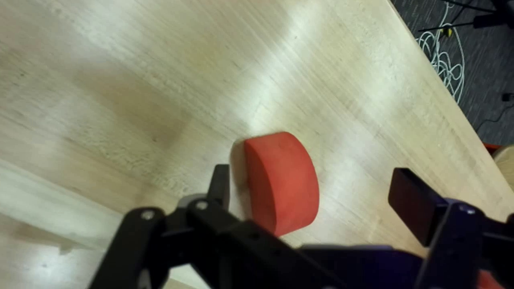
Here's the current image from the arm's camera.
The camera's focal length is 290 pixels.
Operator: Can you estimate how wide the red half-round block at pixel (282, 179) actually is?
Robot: about 0.053 m
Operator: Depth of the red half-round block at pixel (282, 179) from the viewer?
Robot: about 0.199 m
